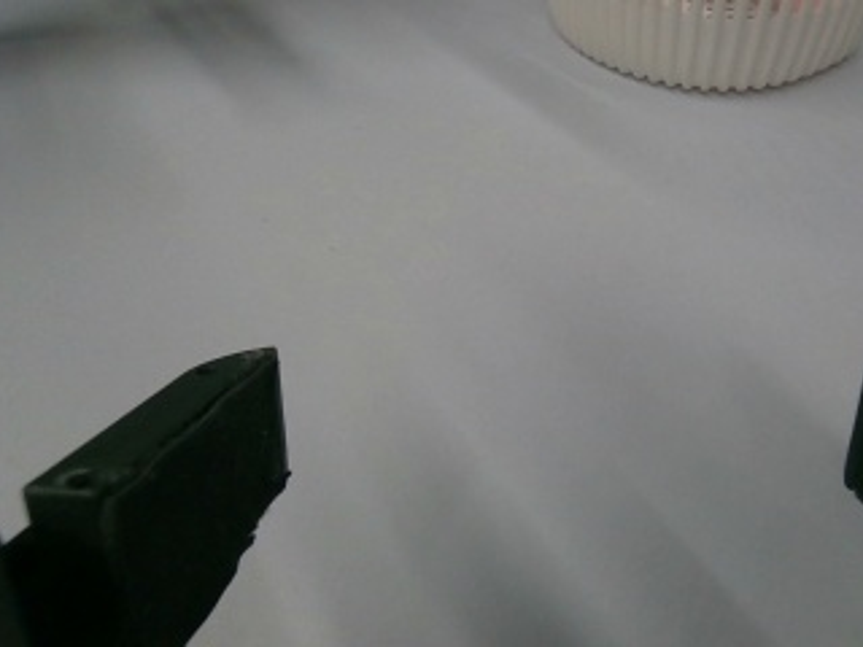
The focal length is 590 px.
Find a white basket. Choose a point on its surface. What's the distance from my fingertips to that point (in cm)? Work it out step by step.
Where the fingertips would meet: at (552, 357), depth: about 11.2 cm
White basket: at (724, 47), depth: about 21.9 cm
Forward = object depth - fingertip depth = 21.9 - 11.2 = 10.7 cm
Right of the fingertips: about 7.3 cm
Down from the fingertips: about -11.0 cm
Total distance = sqrt(forward^2 + right^2 + down^2) = sqrt(10.7^2 + 7.3^2 + (-11.0)^2) = 17.0 cm
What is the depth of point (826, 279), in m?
0.172
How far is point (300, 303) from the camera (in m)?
0.188
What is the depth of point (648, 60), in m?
0.238
